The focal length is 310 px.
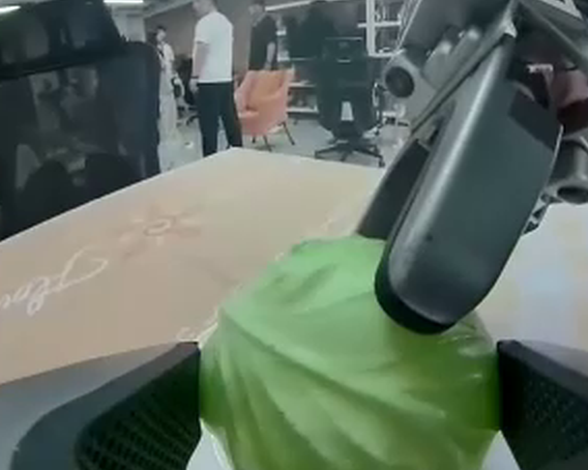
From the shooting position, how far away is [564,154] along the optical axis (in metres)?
0.110

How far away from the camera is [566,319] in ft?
0.584

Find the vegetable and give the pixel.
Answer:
(324, 363)

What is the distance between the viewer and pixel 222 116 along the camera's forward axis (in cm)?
275.4

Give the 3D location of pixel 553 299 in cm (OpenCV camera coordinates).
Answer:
(19.5, 5.8, 19.6)

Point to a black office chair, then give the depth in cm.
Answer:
(67, 114), 67.9 cm

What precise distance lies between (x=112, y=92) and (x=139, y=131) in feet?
0.412

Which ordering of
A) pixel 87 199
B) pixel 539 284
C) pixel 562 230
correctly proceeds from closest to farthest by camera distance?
pixel 539 284 → pixel 562 230 → pixel 87 199

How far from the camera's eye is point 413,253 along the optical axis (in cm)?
8.2

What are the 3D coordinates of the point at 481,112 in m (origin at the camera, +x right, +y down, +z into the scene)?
(0.059, -0.037, 0.083)

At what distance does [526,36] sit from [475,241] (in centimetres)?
9.5

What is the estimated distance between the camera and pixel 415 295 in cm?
8.1

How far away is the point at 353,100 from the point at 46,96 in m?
2.009

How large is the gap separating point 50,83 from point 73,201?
1.014 feet

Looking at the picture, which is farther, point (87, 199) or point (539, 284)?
point (87, 199)

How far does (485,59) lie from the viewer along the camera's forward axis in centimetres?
9.4

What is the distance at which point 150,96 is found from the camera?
712 millimetres

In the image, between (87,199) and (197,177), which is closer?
(197,177)

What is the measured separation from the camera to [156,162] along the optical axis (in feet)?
2.496
